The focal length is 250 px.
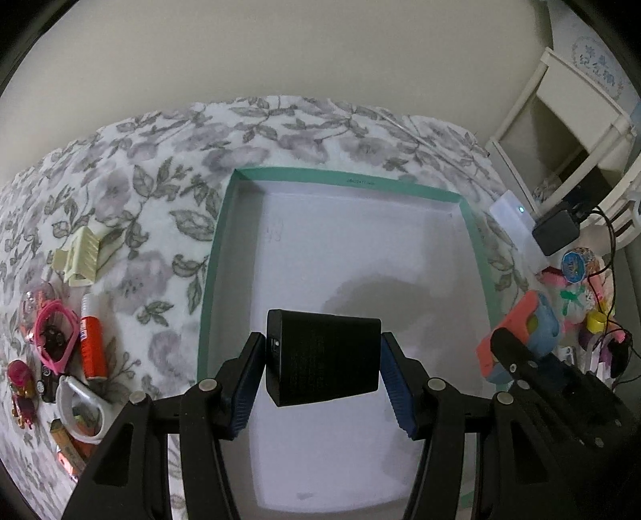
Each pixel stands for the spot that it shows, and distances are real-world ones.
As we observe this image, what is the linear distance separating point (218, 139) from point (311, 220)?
16.6 cm

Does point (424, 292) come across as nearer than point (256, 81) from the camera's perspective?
Yes

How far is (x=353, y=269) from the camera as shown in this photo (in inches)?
7.77

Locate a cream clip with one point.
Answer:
[82, 256]

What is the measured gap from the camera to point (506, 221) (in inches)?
9.78

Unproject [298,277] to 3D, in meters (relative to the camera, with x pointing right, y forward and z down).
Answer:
(-0.016, 0.189, 0.002)

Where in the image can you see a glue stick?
(91, 336)

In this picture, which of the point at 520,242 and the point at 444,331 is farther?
the point at 520,242

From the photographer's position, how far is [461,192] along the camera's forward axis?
0.872 ft

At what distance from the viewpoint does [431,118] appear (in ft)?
1.115

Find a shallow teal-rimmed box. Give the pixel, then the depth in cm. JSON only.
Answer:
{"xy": [348, 182], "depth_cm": 21.1}

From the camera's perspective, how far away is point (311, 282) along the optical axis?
0.189 meters

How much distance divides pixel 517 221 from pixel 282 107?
0.350m

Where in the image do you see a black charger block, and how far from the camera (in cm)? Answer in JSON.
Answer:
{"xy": [324, 358], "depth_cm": 9.9}

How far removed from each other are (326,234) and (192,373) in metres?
0.154

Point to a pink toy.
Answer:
(56, 340)

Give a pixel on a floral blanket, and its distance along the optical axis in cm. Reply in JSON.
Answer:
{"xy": [152, 188], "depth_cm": 20.7}

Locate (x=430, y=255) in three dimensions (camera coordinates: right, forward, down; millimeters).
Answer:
(104, 215, -19)

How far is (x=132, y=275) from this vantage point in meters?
0.171

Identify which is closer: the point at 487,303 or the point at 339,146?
the point at 487,303

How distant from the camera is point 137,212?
7.64 inches

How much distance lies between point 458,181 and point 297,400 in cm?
32.0

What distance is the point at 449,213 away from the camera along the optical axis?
238mm
